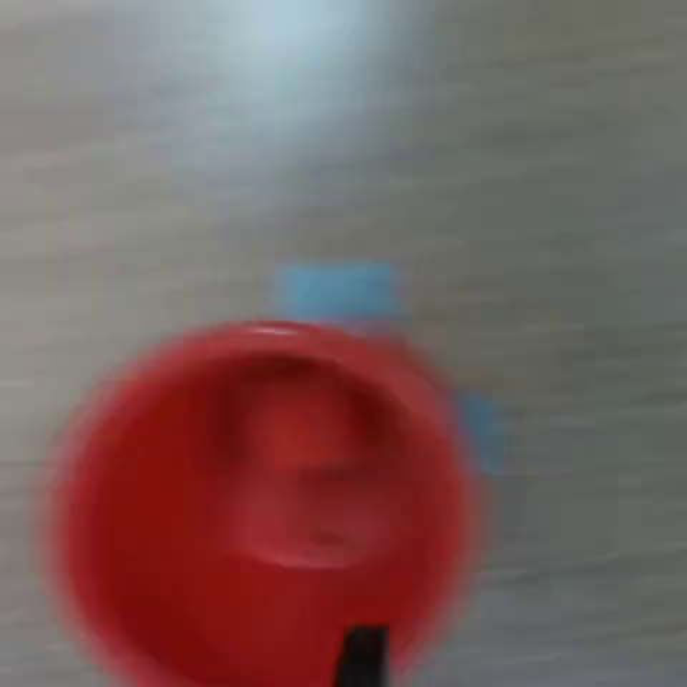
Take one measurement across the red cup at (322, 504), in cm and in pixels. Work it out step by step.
Actual size: about 9.0 cm
Opposite edges: (52, 504), (473, 504)
Size in the image = 473 - 52 = 421 px
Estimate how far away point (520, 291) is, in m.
0.260
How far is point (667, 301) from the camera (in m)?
0.259
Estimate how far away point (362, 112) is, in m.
0.253
